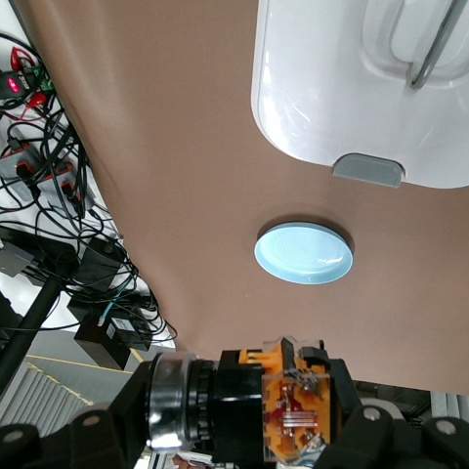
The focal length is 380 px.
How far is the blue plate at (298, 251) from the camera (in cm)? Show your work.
Real size ≈ 18.2 cm
Edge pixels: (255, 253), (351, 253)
Size in pixels = 351 − 255 = 96 px
Depth = focal length × real size ÷ size in pixels = 380 × 18.2 ÷ 96 = 72.0 cm
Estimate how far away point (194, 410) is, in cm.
13.1
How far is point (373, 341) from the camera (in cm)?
99.6
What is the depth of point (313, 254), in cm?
72.4
